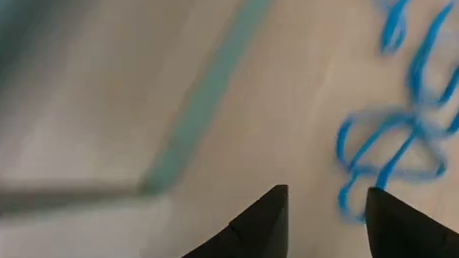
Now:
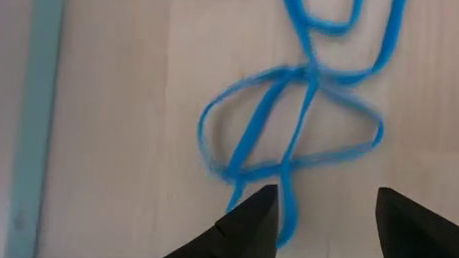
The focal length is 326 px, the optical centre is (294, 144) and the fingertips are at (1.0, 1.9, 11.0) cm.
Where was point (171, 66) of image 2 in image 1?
[322, 88]
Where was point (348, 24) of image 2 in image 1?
[440, 100]
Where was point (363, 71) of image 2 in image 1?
[441, 130]
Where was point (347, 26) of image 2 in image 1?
[439, 101]
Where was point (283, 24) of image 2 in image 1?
[400, 87]
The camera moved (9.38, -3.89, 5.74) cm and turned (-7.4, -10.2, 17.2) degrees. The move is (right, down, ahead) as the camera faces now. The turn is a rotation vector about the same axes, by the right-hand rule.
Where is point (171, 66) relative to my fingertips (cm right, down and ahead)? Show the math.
Same point in image 1: (322, 88)
Lens distortion: small
With the camera's turn undone = (322, 88) rotated by (7.4, 10.2, -17.2) degrees = (357, 27)
Disparity in x = 357 - 171 = 186 px
Pixels from centre = 357 - 294 = 63 px
Depth = (focal length * move right - pixels from centre * move ahead) / disparity = (326 * 9.38 - 63 * 5.74) / 186 = (3057.88 - 361.62) / 186 = 2696.26 / 186 = 14.5 cm
Right of the camera = (x - centre x) * depth / focal length = (171 - 294) * 14.5 / 326 = -5.5 cm
Down from the camera = (y - centre y) * depth / focal length = (66 - 144) * 14.5 / 326 = -3.5 cm
From the fingertips = (right, down, depth) - fingertips = (-5.5, -3.5, 14.5) - (1.0, 1.9, 11.0) = (-6.5, -5.4, 3.5) cm
If I closed now, would that point be between the fingertips? no
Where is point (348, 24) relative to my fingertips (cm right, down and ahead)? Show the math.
Same point in image 1: (440, 100)
Lens distortion: small
With the camera's turn undone = (440, 100) rotated by (7.4, 10.2, -17.2) degrees = (493, -7)
Disparity in x = 493 - 348 = 145 px
Pixels from centre = 493 - 294 = 199 px
Depth = (focal length * move right - pixels from centre * move ahead) / disparity = (326 * 9.38 - 199 * 5.74) / 145 = (3057.88 - 1142.26) / 145 = 1915.62 / 145 = 13.2 cm
Right of the camera = (x - centre x) * depth / focal length = (348 - 294) * 13.2 / 326 = 2.2 cm
Down from the camera = (y - centre y) * depth / focal length = (24 - 144) * 13.2 / 326 = -4.9 cm
From the fingertips = (right, down, depth) - fingertips = (2.2, -4.9, 13.2) - (1.0, 1.9, 11.0) = (1.2, -6.8, 2.2) cm
If I closed now, would that point be between the fingertips? no
